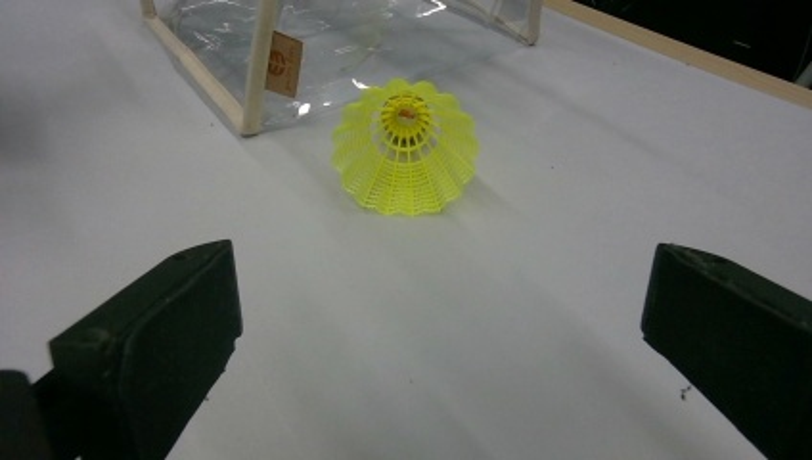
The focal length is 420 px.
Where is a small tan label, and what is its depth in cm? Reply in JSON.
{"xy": [286, 46], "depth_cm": 22.1}
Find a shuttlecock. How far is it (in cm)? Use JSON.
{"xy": [395, 144], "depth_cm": 20.0}
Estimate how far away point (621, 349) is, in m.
0.158
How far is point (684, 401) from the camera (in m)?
0.145
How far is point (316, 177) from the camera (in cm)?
22.0
